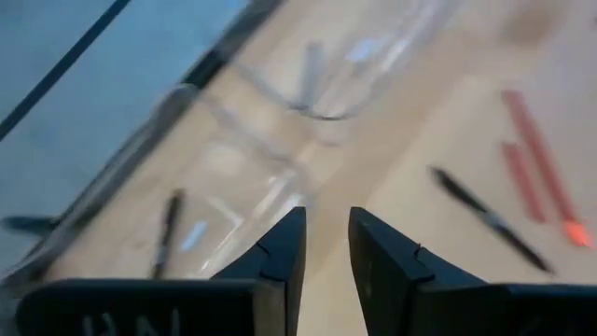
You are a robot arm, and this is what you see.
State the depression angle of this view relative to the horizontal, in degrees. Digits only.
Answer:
75
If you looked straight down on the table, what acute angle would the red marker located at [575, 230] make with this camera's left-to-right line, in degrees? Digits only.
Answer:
75
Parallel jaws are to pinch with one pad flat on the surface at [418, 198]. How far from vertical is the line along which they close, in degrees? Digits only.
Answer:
0
